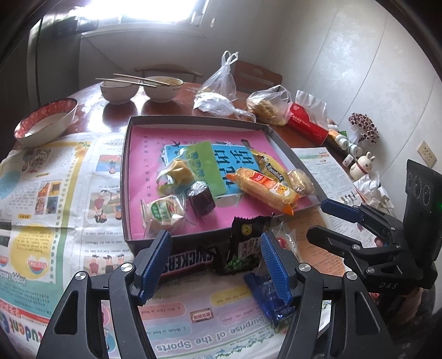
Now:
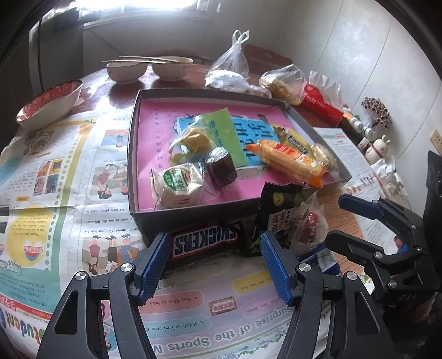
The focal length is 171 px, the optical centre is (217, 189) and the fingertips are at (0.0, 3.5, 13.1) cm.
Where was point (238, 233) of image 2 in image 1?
[214, 256]
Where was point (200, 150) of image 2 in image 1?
[184, 181]
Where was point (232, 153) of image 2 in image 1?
[211, 184]
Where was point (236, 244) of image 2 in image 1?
[212, 265]
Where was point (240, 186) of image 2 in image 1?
[218, 214]
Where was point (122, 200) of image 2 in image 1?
[117, 225]
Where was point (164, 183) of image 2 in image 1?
[151, 215]
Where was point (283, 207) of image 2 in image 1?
[251, 236]
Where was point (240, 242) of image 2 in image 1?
[216, 263]
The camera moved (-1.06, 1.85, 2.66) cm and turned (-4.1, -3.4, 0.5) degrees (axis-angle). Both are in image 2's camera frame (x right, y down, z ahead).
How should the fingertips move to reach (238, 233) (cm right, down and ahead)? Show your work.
Same point in image 1: (214, 256)
Lens distortion: too large to triangulate
Depth ≈ 14.2 cm
Right of the camera ≈ 1.8 cm
Down from the camera ≈ 3.8 cm
Offset = (right, down, depth) - fingertips = (1.8, 3.8, 14.2) - (0.0, 3.5, 13.1) = (1.8, 0.3, 1.1) cm
Between the fingers? maybe
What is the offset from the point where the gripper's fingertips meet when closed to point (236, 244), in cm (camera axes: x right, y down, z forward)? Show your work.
Same point in image 1: (212, 265)
Lens distortion: too large to triangulate
Depth ≈ 13.9 cm
Right of the camera ≈ 1.6 cm
Down from the camera ≈ 4.7 cm
Offset = (right, down, depth) - fingertips = (1.6, 4.7, 13.9) - (0.0, 3.5, 13.1) = (1.6, 1.2, 0.8) cm
Between the fingers? maybe
